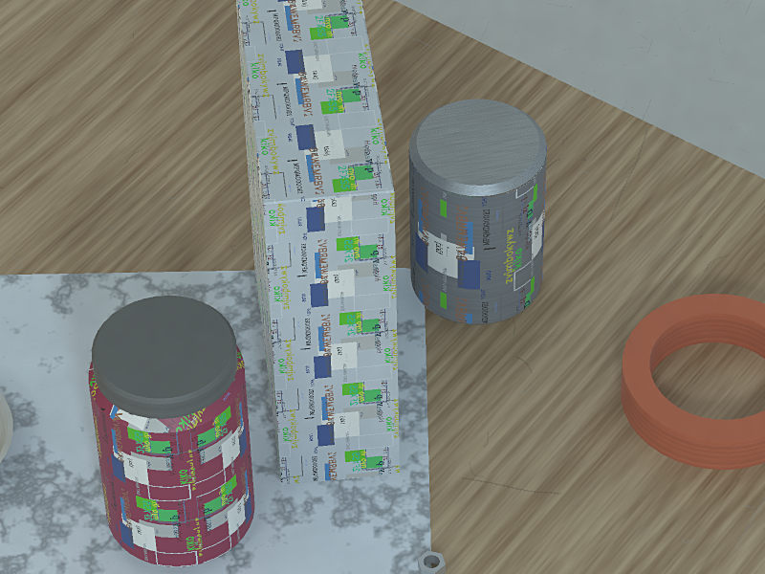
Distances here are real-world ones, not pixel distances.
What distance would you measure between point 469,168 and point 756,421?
20.2 centimetres

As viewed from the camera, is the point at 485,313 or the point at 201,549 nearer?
the point at 201,549

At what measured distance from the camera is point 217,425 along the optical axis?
148.8 centimetres

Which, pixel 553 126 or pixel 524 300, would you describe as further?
pixel 553 126

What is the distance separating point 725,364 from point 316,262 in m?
0.288

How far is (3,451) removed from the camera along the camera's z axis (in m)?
1.593

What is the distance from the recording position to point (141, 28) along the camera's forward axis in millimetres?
1845

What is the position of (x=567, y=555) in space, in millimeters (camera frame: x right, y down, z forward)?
(96, 139, 1566)

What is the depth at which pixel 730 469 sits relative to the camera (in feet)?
5.257

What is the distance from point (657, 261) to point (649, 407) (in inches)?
5.15

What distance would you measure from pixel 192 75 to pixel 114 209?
0.119m

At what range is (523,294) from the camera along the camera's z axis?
1.665m

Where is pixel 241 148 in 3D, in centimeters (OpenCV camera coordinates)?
(-8.3, -8.1, 177.2)

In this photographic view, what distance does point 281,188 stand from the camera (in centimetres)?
144.7

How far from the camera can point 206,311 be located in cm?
150.3

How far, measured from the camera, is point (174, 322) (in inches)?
59.00

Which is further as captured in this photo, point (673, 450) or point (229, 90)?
point (229, 90)
